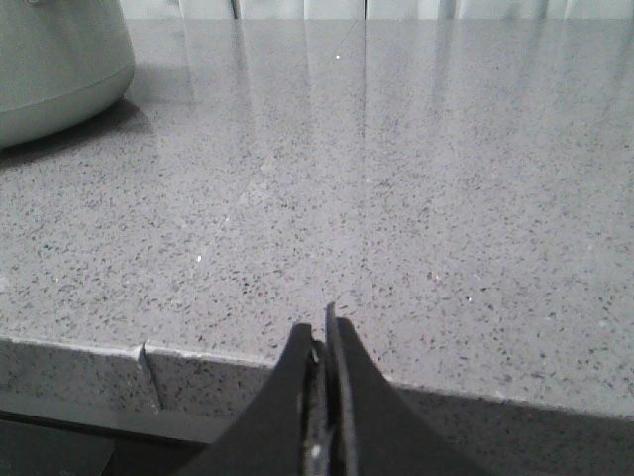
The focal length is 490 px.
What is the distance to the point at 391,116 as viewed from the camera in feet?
1.298

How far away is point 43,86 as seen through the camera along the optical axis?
33.6 cm

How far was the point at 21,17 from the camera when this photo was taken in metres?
0.313

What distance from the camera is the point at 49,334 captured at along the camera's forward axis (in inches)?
8.15

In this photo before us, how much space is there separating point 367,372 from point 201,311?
0.139 meters

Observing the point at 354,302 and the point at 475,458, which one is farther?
the point at 354,302

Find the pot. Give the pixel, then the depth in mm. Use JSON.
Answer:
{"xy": [59, 59], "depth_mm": 339}

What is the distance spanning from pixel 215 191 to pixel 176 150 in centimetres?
7.6

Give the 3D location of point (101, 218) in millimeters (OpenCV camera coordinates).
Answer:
(-122, -5, 282)

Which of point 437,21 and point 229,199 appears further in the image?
point 437,21

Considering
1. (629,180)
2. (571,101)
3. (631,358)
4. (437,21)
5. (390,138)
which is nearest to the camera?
(631,358)

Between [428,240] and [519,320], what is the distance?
2.51 inches

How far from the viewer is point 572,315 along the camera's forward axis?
202mm

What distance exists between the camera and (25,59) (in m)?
0.322

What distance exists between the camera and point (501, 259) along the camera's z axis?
0.773 ft

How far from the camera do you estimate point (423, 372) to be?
0.182 m

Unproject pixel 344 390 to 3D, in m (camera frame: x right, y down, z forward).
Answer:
(0.005, 0.028, 0.083)

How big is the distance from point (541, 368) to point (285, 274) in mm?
114
